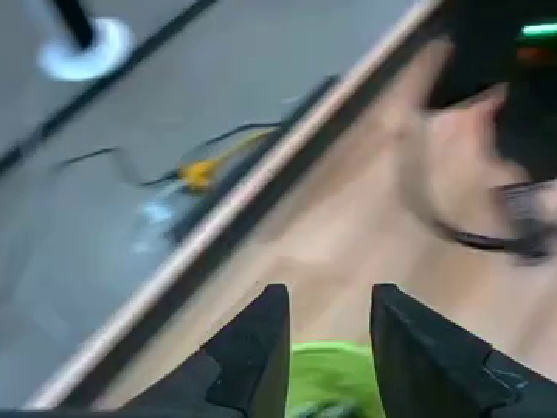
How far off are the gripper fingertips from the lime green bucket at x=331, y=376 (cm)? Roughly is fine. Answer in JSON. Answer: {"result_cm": 24}
